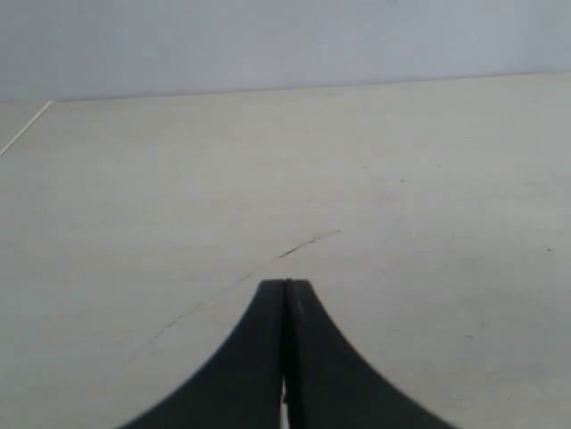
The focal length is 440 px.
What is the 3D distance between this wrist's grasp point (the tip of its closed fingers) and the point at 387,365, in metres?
0.202

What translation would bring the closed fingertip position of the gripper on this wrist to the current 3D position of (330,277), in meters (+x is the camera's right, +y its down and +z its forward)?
(0.037, 0.036, 0.238)

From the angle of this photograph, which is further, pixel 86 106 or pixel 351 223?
pixel 86 106

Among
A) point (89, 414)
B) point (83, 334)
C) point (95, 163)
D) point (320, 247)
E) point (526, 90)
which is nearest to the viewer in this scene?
point (89, 414)

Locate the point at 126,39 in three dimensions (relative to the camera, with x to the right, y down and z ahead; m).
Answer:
(-0.223, -0.219, 0.628)

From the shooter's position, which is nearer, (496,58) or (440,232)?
(440,232)

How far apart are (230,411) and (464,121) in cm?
56.3

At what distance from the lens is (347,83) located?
0.675 meters

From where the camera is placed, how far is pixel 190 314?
0.337 m

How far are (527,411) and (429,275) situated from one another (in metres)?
0.114

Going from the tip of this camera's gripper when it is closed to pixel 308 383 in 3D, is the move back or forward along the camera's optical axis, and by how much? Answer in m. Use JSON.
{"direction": "back", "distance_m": 0.049}

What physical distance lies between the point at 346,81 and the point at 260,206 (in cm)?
32.0

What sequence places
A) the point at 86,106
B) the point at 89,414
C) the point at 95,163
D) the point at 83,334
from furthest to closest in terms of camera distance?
the point at 86,106 > the point at 95,163 > the point at 83,334 > the point at 89,414

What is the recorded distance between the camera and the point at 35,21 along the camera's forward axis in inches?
24.05

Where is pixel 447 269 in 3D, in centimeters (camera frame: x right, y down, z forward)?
(13.3, 6.1, 35.8)

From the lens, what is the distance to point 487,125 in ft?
1.792

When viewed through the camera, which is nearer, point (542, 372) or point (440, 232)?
point (542, 372)

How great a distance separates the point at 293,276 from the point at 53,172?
332 mm

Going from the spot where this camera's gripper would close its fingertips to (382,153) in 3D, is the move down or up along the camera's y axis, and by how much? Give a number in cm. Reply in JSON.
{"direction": "up", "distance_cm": 7.9}

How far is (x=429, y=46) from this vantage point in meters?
0.642

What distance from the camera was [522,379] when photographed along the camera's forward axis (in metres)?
0.279

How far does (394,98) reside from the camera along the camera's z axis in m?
0.625

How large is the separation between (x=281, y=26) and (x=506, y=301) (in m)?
0.461

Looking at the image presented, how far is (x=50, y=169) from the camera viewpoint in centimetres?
52.5

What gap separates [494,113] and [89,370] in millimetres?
532

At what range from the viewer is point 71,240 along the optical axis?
1.365 ft

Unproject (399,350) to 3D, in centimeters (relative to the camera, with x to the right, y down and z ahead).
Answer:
(7.9, 10.6, 30.0)
